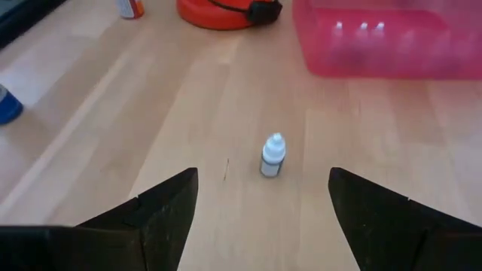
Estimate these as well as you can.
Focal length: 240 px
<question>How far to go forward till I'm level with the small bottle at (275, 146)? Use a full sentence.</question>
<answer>The small bottle at (275, 146) lies ahead of the gripper tips, along the gripper axis, by 7.3 centimeters.</answer>
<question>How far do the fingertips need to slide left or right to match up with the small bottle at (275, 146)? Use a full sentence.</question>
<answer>I need to move sideways to line up with the small bottle at (275, 146), and the move is 1.4 centimeters right.</answer>
